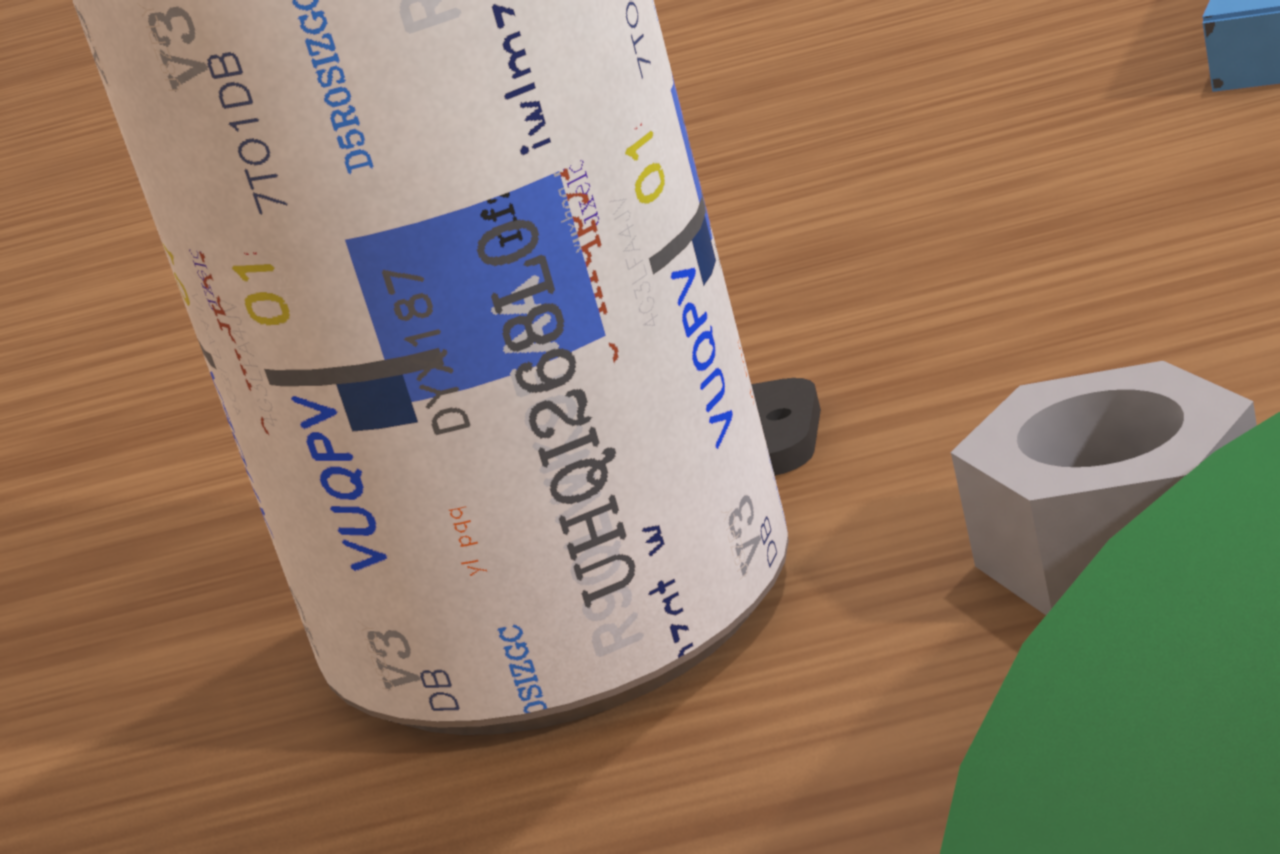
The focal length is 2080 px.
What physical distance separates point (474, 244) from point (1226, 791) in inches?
3.85

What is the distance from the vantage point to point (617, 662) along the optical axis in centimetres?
25.3

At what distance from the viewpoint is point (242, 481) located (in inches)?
14.03

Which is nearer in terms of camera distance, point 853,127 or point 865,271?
point 865,271

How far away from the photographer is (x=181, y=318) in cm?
44.7

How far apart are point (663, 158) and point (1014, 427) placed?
0.188 feet

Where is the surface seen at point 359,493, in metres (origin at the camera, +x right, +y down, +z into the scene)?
(-0.033, 0.008, 0.244)

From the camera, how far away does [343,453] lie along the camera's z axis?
0.24 metres

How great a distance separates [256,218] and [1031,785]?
0.342 feet

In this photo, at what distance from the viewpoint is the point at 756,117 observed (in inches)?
18.66

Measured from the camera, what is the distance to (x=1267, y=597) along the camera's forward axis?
0.22 meters

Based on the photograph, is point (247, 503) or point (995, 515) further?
point (247, 503)

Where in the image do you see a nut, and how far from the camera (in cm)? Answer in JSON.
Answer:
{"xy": [1083, 507], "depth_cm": 24.4}

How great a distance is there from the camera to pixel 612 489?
24.6 centimetres

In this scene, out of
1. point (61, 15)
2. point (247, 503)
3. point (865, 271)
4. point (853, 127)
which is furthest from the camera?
point (61, 15)

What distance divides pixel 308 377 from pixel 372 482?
0.048 feet

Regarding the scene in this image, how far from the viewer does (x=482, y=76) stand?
0.737ft

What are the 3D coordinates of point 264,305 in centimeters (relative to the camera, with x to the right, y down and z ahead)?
(-4.3, -1.4, 23.7)
